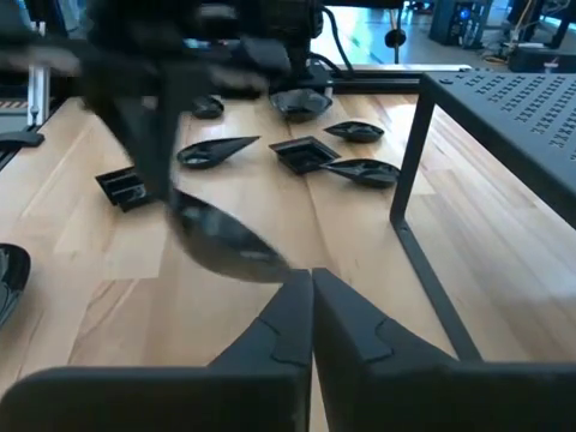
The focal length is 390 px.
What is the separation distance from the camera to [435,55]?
3779 millimetres

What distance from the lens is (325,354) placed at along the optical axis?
84 mm

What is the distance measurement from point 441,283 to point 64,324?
0.278 m

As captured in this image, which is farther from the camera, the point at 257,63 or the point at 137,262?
the point at 137,262

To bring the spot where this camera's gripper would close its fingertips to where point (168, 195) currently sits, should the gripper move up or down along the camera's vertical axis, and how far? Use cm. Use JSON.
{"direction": "up", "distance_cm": 3.1}

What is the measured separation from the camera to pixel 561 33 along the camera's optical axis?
3.751 metres

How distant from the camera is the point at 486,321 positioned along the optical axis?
281 millimetres

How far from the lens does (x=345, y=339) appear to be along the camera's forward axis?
0.071 meters

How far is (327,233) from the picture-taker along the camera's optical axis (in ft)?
1.156

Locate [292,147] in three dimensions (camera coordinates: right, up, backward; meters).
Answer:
(0.004, 0.081, -0.458)

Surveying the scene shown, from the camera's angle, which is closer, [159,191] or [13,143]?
[159,191]

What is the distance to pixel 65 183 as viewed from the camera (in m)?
0.400

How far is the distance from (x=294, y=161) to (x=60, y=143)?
293 millimetres

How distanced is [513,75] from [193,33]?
0.239m

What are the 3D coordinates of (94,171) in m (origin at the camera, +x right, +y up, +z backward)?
(-0.215, 0.050, -0.423)

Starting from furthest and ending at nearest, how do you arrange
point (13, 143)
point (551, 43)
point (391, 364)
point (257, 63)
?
point (551, 43), point (13, 143), point (257, 63), point (391, 364)

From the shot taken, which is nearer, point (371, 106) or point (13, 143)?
point (13, 143)

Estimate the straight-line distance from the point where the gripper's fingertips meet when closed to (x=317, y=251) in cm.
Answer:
22.4

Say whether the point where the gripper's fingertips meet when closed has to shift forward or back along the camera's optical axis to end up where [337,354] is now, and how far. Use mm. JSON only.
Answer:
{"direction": "back", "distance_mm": 34}

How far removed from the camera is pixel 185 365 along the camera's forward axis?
23.9 centimetres

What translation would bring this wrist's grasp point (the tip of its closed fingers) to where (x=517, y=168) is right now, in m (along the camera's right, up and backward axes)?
(0.107, 0.043, -0.086)

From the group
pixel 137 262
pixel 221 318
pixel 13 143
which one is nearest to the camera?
pixel 221 318

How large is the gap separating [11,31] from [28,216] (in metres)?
0.228

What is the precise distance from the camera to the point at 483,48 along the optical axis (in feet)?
13.069

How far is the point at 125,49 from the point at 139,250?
0.168 meters

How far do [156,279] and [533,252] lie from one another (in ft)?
1.052

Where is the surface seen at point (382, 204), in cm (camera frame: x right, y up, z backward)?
(9.4, 1.1, -39.4)
